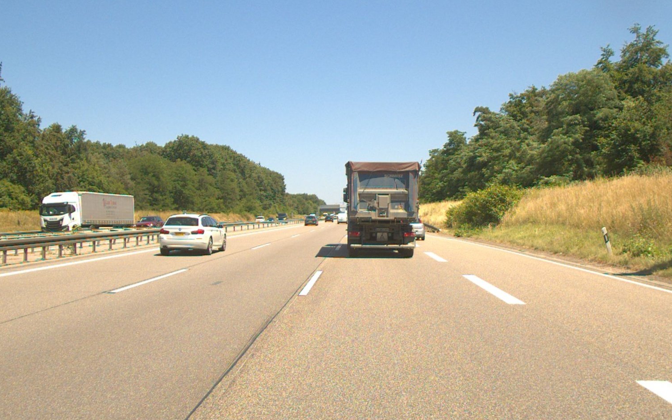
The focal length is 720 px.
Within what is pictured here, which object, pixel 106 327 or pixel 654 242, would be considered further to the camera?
pixel 654 242

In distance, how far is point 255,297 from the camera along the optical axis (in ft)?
43.7

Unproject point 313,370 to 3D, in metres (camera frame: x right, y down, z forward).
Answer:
(-0.22, 1.52, 7.18)

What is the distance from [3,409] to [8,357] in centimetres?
235

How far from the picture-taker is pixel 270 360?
25.0 feet

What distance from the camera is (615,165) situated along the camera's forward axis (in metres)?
50.3

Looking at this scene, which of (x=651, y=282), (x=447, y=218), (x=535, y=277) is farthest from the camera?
(x=447, y=218)

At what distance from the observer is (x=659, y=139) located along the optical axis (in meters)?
47.4

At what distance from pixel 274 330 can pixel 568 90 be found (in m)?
68.8

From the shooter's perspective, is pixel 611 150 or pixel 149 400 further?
pixel 611 150

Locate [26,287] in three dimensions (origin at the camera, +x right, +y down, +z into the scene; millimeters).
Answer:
(-6493, 1553, 15102)

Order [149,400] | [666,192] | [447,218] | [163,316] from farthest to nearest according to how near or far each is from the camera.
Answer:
[447,218] > [666,192] > [163,316] > [149,400]

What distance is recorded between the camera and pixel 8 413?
5636mm

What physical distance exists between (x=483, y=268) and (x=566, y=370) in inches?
546

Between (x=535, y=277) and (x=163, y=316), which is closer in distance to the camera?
(x=163, y=316)

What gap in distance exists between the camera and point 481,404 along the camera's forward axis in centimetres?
590

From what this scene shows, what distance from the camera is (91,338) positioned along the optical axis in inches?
357

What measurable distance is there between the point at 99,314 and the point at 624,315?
26.8ft

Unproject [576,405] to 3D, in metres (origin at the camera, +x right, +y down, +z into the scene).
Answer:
(1.97, 1.52, 5.87)

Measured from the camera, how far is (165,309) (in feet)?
38.6

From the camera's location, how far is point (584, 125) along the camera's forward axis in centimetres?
7101

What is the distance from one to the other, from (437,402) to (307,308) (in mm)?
6095

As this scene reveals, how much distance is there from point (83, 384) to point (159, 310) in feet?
17.0
